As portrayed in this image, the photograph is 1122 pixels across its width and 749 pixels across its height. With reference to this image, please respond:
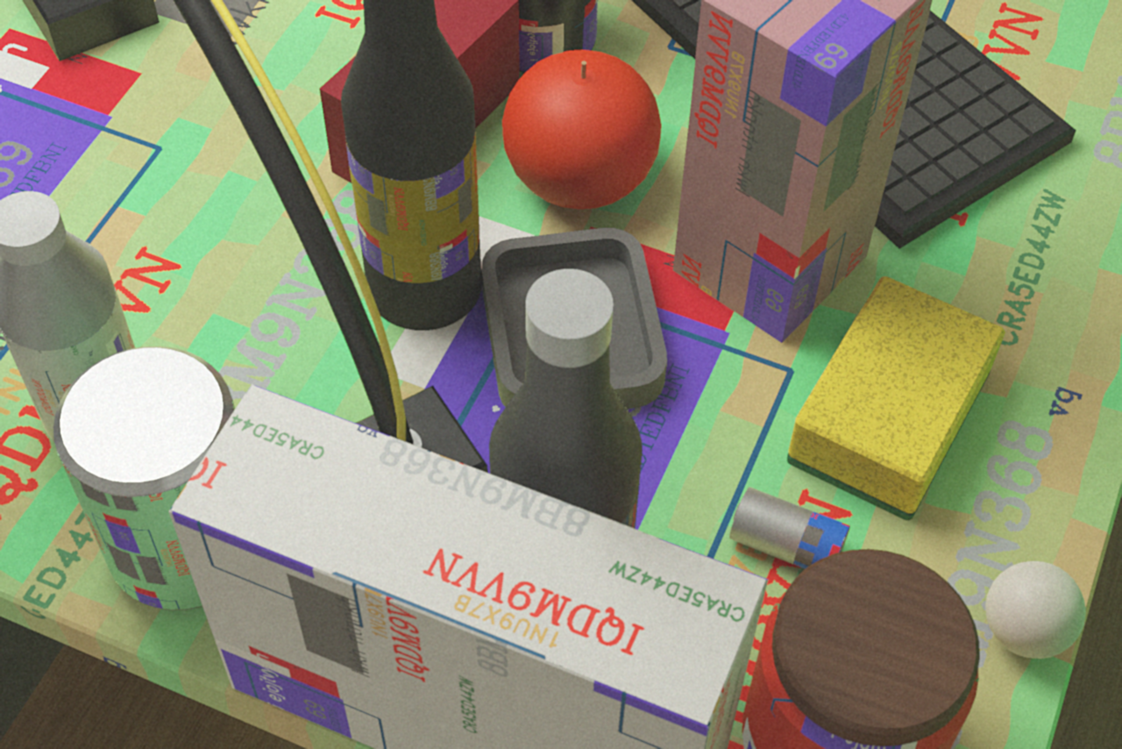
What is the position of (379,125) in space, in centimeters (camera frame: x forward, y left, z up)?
(73.7, 8.0, 10.9)

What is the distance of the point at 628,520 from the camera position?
668 millimetres

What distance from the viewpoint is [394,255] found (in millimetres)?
807

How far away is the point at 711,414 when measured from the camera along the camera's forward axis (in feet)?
2.715

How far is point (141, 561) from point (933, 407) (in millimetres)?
367

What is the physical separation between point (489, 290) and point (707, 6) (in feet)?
0.643

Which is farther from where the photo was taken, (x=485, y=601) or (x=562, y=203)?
(x=562, y=203)

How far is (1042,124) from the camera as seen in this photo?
0.918m

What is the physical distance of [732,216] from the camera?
0.810 meters

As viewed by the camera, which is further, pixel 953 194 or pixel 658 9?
pixel 658 9

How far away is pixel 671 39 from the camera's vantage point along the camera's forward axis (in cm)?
97.6

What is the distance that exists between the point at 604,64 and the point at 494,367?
166 millimetres

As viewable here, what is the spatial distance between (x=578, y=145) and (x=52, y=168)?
0.295 metres

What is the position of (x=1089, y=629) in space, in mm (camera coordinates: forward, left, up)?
(1649, -519, -250)

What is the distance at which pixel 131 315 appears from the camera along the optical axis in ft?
2.815

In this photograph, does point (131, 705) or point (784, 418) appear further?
point (131, 705)

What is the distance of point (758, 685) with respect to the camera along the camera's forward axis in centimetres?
67.4
